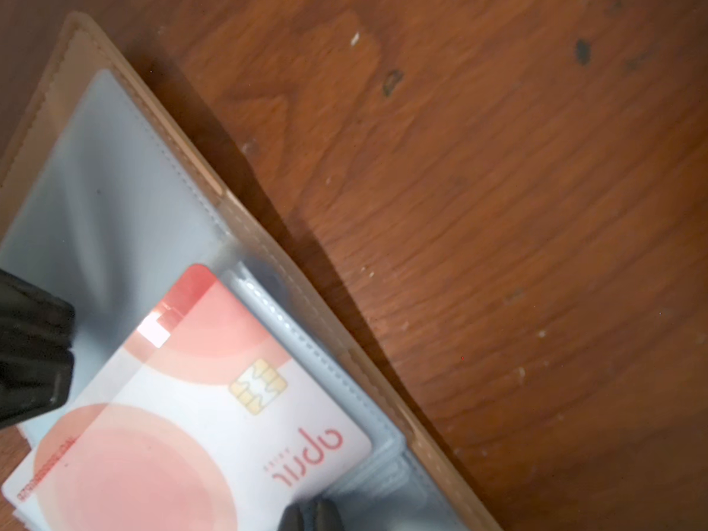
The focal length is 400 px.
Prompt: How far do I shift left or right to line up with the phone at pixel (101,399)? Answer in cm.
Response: The camera can't see the phone from here.

